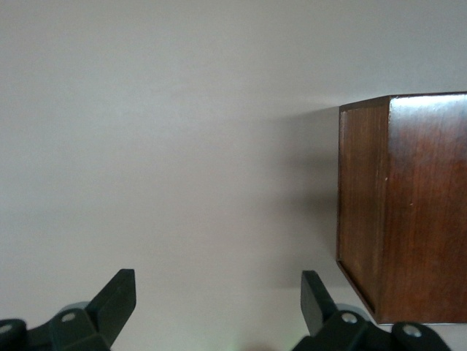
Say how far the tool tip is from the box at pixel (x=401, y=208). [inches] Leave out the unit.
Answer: 13.4
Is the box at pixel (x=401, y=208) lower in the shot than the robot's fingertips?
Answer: no
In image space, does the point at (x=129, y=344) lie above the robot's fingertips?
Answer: no
